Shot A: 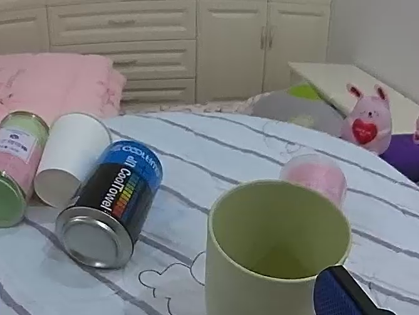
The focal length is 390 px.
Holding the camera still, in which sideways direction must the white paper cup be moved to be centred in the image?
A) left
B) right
B)
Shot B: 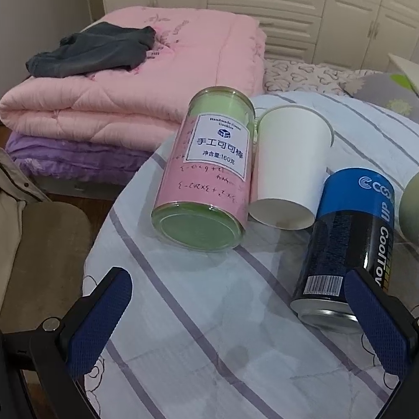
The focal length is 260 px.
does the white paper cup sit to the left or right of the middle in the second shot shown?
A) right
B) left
A)
